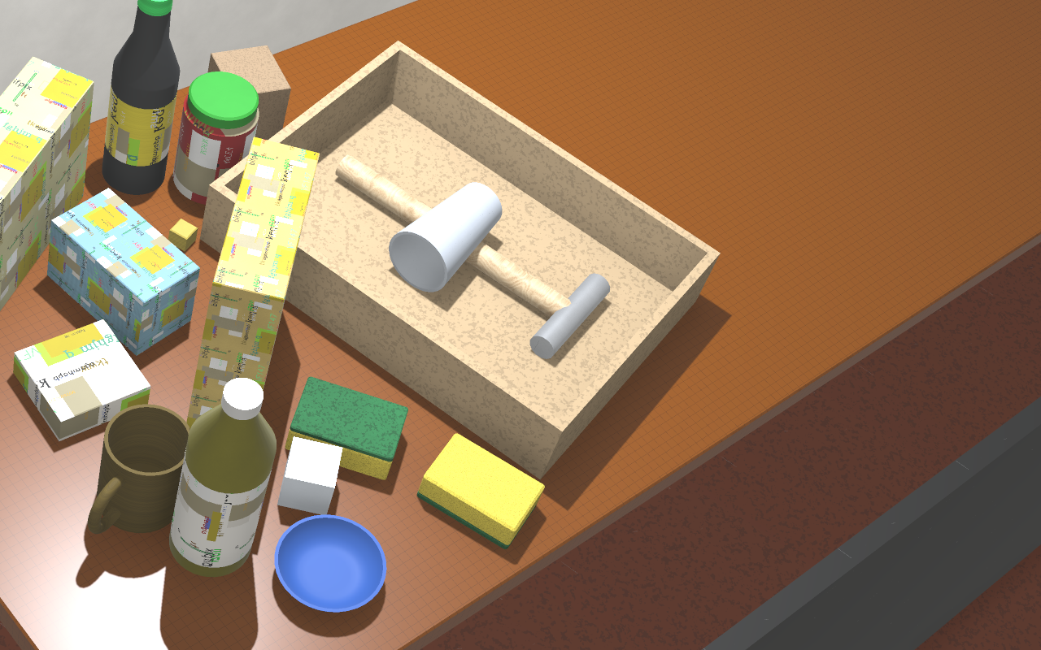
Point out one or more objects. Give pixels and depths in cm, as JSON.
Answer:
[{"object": "sponge", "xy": [350, 425], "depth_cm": 153.6}, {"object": "cube", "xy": [182, 235], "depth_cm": 164.6}]

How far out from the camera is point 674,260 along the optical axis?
1.758 m

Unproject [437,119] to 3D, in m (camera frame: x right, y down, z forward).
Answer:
(-0.086, -0.214, 1.831)

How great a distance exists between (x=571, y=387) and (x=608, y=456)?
0.081 meters

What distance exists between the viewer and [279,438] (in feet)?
5.089

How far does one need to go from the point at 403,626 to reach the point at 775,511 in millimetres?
1061

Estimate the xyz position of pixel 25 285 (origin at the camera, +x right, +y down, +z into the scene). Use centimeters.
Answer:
(-44.6, -3.6, 158.7)

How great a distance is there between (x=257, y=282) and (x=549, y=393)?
37.6 centimetres

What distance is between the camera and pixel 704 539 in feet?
7.752

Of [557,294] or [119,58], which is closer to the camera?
[119,58]

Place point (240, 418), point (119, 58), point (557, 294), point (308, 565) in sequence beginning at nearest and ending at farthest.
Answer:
point (240, 418), point (308, 565), point (119, 58), point (557, 294)

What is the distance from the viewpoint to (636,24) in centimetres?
204.9

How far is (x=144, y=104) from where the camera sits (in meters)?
1.598

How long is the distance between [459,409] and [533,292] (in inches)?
6.50

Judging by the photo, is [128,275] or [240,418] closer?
[240,418]

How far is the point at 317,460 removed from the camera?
1494 millimetres

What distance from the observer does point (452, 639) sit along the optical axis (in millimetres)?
2167

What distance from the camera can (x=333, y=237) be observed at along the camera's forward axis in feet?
5.624
